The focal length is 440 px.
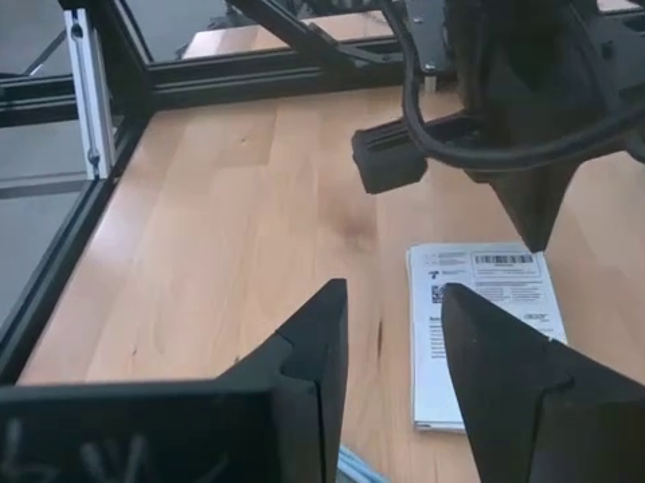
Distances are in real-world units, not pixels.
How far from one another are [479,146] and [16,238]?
1.743 metres

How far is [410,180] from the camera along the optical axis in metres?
0.214

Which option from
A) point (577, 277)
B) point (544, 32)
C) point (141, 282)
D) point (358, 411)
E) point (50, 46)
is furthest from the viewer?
point (50, 46)

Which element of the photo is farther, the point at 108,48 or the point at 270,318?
the point at 108,48

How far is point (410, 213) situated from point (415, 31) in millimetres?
248

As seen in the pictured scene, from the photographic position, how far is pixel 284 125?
0.429 m

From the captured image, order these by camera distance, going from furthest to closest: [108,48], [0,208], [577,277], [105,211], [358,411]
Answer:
[0,208]
[108,48]
[105,211]
[577,277]
[358,411]

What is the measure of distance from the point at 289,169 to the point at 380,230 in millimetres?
109

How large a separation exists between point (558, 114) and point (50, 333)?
12.88 inches

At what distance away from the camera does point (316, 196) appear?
1.161 feet

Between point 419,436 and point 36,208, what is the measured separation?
5.926 ft

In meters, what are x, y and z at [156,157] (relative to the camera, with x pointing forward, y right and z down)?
(0.427, -0.155, -0.079)

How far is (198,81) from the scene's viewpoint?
476 mm

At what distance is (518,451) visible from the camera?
0.061 m

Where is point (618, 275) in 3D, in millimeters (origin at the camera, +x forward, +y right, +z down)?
(262, 187, 22)

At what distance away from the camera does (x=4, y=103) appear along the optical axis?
1.640 feet

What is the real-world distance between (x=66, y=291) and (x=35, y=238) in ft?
4.676

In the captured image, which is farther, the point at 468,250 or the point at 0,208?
the point at 0,208

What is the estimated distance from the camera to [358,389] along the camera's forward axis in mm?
244

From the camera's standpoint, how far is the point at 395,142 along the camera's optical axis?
0.691ft

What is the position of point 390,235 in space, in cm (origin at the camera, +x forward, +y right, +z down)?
(31.5, 4.9, -0.4)

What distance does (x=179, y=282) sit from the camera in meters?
0.318

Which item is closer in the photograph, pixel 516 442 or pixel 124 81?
pixel 516 442
